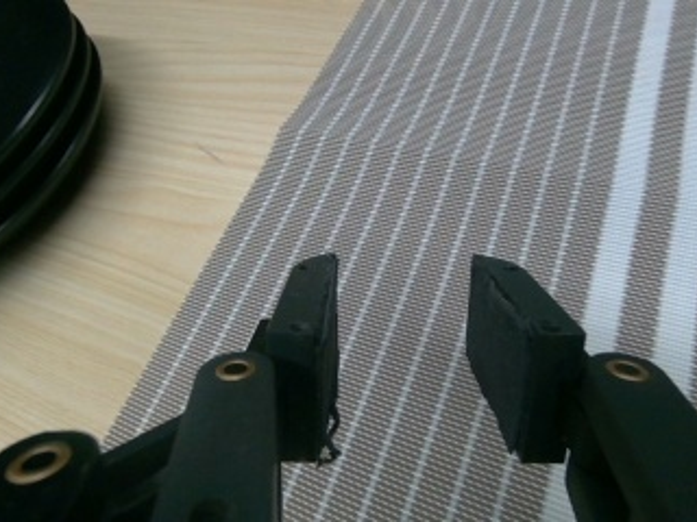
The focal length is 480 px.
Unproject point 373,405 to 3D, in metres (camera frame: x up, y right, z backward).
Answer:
(-0.050, 0.009, -0.164)

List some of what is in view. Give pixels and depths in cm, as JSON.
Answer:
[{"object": "placemat", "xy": [556, 140], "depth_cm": 20.0}]

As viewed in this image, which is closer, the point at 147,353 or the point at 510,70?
the point at 147,353

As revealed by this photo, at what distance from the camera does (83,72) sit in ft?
0.79

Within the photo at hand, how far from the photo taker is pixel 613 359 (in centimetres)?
7.0

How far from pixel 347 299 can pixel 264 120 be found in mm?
116

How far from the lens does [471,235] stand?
0.614ft

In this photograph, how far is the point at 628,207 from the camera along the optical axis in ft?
0.58

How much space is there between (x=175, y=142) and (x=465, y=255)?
167 millimetres

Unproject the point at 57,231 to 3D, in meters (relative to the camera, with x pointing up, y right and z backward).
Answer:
(0.015, -0.146, -0.241)

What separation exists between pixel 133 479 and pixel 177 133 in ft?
0.74

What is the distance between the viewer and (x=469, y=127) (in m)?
0.21

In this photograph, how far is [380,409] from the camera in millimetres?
162

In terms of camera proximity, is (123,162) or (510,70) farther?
(123,162)

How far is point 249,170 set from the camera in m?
0.23

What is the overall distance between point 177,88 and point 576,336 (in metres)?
0.27

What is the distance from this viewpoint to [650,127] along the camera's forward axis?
0.634 ft
